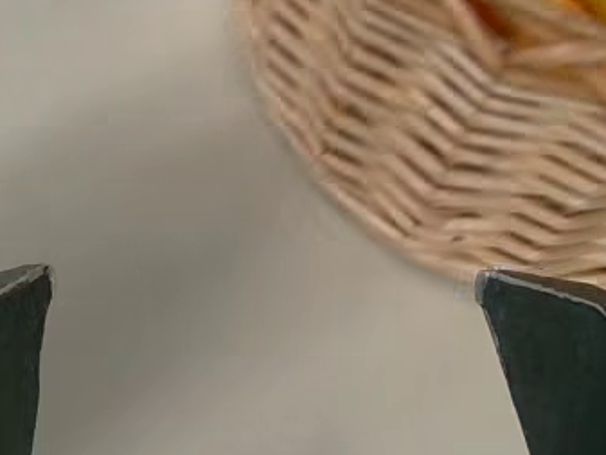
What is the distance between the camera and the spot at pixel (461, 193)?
Looks like 8.2 inches.
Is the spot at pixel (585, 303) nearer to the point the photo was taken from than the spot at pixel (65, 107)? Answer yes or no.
Yes
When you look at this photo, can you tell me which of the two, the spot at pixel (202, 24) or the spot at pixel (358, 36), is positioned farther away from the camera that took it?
The spot at pixel (202, 24), I'd say.
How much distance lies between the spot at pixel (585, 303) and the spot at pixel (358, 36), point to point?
About 5.0 inches, straight-line.
